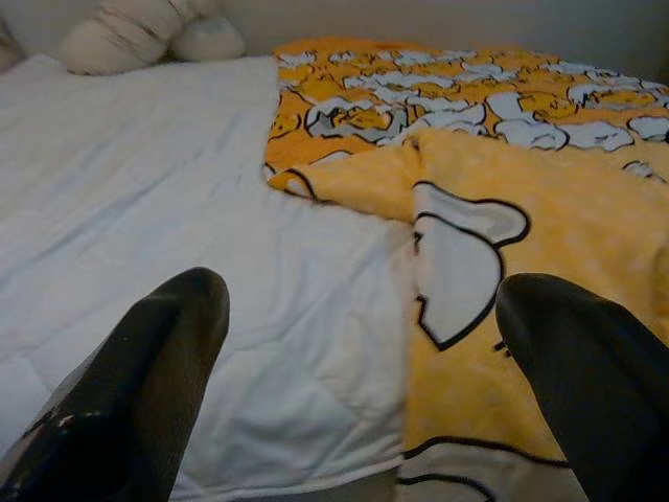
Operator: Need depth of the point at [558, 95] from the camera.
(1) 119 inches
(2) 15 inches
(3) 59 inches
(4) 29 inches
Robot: (4)
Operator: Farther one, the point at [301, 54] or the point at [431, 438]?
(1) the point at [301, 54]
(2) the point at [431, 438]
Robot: (1)
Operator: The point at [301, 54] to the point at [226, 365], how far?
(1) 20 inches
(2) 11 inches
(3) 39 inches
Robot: (3)
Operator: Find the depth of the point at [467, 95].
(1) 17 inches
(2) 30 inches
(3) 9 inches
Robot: (2)
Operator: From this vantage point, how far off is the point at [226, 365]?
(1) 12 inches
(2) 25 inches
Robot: (1)
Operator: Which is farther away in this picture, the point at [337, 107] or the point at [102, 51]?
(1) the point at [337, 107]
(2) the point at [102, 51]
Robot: (2)
